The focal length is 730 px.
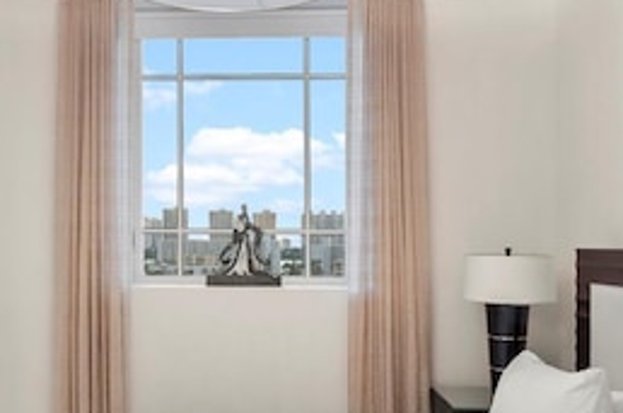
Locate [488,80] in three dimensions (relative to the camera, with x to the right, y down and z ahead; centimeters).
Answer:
(92, -66, 410)

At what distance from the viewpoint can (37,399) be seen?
3864mm

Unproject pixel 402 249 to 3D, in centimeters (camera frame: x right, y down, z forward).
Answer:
(45, 24, 390)

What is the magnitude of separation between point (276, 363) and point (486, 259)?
122 cm

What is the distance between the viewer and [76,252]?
12.5 feet

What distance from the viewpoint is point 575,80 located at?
149 inches

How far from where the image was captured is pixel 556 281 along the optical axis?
3.73 m

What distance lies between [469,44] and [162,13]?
168cm

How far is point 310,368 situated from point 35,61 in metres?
2.25

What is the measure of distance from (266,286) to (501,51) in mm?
1772

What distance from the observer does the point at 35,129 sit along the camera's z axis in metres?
3.92

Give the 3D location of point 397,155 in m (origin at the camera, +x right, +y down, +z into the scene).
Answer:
(0.43, -0.26, 3.94)

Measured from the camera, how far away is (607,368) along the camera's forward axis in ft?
9.83

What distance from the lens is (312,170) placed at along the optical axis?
4.22 metres

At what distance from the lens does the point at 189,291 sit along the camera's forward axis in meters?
3.92

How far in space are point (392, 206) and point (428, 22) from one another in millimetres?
1019

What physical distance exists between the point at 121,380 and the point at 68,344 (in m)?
0.35

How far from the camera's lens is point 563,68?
13.0 ft
